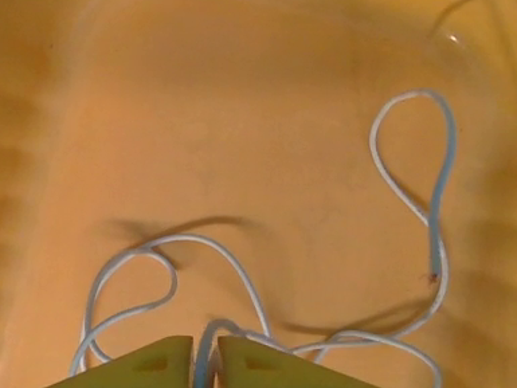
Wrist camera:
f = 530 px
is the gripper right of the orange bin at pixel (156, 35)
yes
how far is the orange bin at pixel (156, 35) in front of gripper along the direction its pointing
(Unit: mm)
Approximately 99 millimeters.
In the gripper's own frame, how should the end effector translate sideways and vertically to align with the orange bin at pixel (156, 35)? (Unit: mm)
Left 15 millimeters, then up 36 millimeters.
